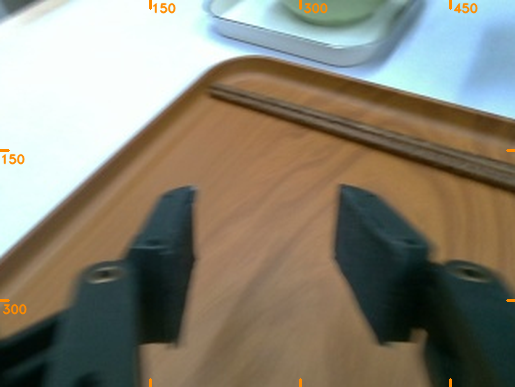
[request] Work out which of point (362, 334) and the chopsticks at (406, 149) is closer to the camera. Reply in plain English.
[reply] The closer one is point (362, 334).
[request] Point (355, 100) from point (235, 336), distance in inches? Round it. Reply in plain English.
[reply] My estimate is 6 inches.
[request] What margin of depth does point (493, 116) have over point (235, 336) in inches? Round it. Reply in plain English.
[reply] 2 inches, approximately.
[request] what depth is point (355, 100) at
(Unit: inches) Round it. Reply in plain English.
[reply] Somewhere near 9 inches.
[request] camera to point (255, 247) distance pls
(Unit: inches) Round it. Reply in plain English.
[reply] The depth is 6 inches.
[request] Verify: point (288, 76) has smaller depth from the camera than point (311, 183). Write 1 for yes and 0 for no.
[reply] 0
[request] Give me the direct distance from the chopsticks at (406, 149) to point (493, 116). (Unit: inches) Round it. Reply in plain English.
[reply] It's about 2 inches.
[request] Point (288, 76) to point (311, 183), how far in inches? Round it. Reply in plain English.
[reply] My estimate is 4 inches.
